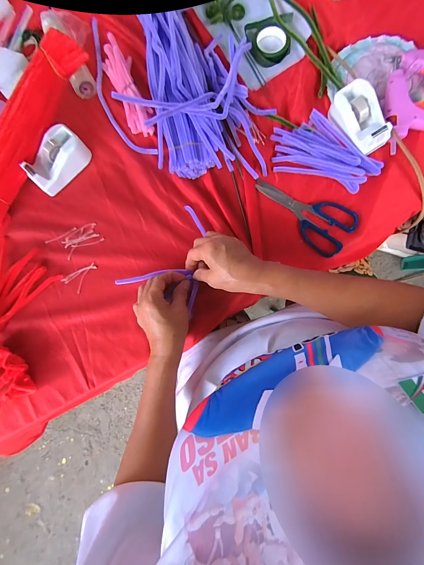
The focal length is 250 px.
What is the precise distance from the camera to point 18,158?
0.39 m

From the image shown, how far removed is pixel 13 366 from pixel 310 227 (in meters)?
0.52

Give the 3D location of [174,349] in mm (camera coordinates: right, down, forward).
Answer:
(-50, 90, 334)

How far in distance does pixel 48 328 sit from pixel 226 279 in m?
0.31

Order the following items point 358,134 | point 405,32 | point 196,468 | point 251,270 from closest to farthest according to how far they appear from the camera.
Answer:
point 196,468, point 251,270, point 358,134, point 405,32

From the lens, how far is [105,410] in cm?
95.1

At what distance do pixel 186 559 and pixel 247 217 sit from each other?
385mm

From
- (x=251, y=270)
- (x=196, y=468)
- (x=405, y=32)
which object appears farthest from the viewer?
(x=405, y=32)

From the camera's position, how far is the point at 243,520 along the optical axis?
0.489 ft

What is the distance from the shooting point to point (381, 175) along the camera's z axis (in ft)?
1.32

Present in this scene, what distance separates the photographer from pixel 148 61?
0.38m

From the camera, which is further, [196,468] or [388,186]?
[388,186]

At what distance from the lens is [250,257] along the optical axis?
32.2cm

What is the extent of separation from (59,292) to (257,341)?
0.34 meters

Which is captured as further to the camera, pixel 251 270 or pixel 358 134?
pixel 358 134

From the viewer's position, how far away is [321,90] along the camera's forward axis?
0.43m

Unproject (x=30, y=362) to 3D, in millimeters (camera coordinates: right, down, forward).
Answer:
(-300, 133, 414)

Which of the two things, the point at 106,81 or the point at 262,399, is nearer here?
the point at 262,399

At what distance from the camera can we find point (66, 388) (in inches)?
15.98

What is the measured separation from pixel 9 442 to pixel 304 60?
902mm

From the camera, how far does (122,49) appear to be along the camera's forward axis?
17.16 inches

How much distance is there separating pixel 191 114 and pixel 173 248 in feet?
0.67

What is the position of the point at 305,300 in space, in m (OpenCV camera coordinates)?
(0.115, 0.023, 0.306)
